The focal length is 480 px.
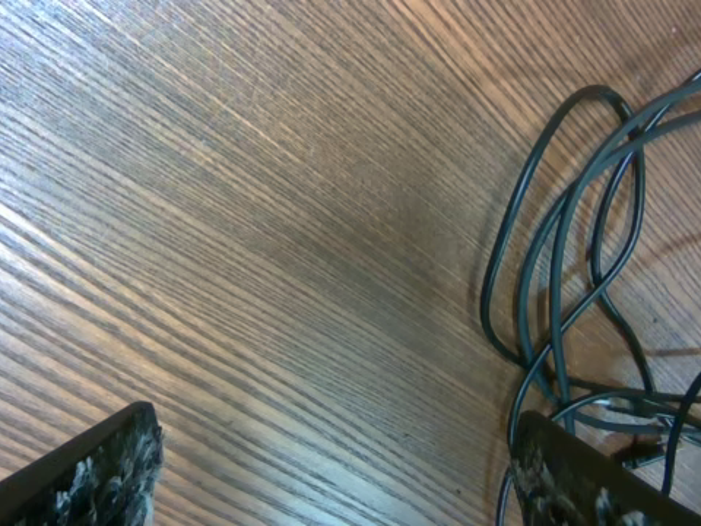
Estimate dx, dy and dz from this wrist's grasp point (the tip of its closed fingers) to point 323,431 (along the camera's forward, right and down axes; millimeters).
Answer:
(98, -9, 35)

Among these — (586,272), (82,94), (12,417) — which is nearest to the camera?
(82,94)

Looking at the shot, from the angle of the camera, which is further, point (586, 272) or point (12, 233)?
point (586, 272)

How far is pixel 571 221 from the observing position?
191 mm

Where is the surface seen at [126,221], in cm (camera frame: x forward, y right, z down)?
(14.9, -7.1, -1.3)

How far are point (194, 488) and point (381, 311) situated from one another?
10.3cm

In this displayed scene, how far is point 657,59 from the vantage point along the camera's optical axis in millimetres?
178

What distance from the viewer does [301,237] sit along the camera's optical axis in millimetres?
165

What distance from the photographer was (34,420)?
0.161m

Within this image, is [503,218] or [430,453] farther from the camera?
[430,453]

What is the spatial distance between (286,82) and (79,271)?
8.9cm

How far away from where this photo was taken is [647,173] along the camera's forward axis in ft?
0.634

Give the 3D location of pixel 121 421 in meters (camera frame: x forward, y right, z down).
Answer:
(0.080, -0.039, 0.027)

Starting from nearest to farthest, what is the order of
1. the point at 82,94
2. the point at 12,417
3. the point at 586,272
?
the point at 82,94 < the point at 12,417 < the point at 586,272

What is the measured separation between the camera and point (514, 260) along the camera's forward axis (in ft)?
0.625

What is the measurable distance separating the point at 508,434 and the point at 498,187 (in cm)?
11.7

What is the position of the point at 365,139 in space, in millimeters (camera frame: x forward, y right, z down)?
(160, 5, -42)

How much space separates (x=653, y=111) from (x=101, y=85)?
7.69 inches

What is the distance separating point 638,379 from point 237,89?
0.736 ft

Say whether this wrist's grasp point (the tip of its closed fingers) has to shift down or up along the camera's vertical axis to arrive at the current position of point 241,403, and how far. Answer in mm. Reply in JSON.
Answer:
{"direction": "down", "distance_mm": 20}

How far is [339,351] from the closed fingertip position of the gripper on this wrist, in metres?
0.089

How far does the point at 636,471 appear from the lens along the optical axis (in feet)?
0.833

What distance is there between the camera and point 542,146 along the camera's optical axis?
0.177 meters

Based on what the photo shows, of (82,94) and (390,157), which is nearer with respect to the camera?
(82,94)

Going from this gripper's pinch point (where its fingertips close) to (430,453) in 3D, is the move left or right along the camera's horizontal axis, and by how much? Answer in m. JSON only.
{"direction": "right", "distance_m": 0.038}

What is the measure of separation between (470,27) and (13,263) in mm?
165

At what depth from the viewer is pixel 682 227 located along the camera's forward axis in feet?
0.680
